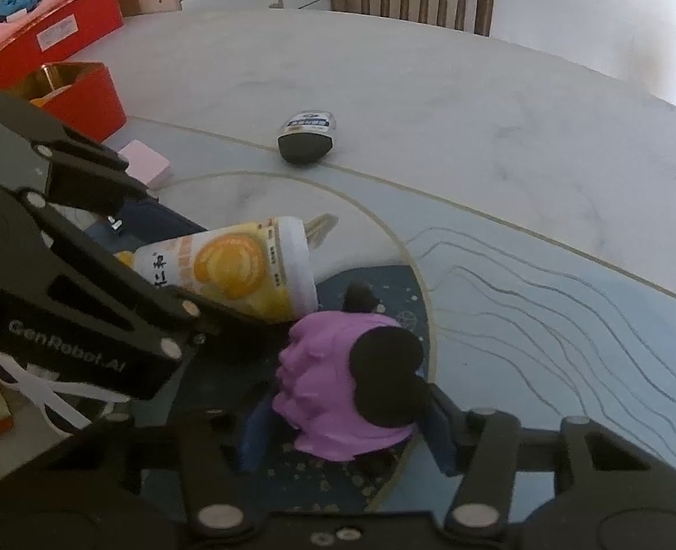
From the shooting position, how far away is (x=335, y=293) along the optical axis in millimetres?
207

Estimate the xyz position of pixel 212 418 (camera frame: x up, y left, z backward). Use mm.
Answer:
(-33, 29, -93)

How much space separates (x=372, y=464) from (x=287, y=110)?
0.27 meters

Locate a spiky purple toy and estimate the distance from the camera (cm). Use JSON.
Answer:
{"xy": [330, 389], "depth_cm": 11.8}

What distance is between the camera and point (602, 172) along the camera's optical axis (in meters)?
0.25

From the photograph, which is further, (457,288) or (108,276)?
(457,288)

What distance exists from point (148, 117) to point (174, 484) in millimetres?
328

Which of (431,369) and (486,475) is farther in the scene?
(431,369)

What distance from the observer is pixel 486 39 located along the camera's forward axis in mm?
411

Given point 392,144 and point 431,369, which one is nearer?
point 431,369

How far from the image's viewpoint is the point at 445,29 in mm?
432

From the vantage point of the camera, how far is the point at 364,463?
6.05 inches

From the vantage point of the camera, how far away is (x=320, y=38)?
43.3 centimetres

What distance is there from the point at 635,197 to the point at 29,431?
0.39 meters

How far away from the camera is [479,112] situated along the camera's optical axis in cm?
30.6

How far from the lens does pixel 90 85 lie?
302 millimetres

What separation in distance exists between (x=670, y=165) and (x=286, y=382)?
329mm

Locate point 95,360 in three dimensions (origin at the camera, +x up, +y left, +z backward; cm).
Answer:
(-2.1, 6.1, -9.5)
